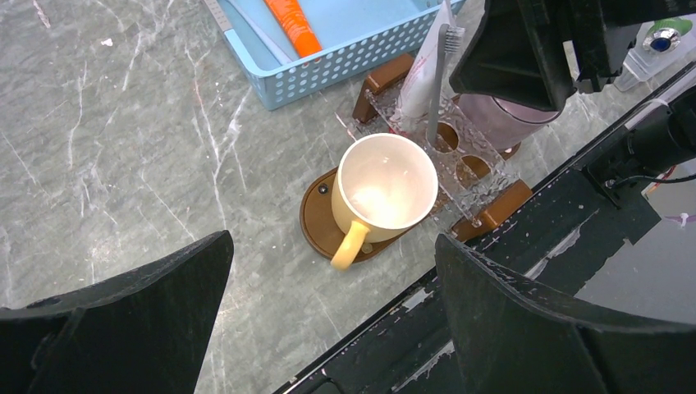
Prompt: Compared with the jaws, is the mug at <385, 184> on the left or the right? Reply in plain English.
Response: Right!

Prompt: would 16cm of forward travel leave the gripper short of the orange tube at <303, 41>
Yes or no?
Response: yes

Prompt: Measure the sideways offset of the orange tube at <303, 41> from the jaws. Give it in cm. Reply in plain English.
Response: About 5.0cm left, I think.

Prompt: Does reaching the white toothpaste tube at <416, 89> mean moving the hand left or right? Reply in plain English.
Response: Right, no doubt.

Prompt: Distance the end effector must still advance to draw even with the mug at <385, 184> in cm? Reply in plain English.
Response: Looks like 15.3cm.

